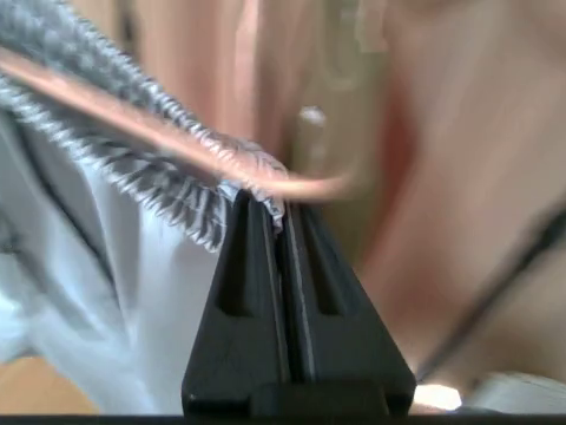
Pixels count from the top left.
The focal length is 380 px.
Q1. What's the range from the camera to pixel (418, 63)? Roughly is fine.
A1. ~58 cm

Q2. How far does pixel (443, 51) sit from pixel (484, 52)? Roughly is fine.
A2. ~5 cm

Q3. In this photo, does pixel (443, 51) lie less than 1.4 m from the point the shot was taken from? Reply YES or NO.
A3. YES

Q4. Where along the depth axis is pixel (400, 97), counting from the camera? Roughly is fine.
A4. ~63 cm

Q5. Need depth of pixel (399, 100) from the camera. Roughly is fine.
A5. ~63 cm

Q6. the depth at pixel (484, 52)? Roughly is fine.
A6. ~54 cm

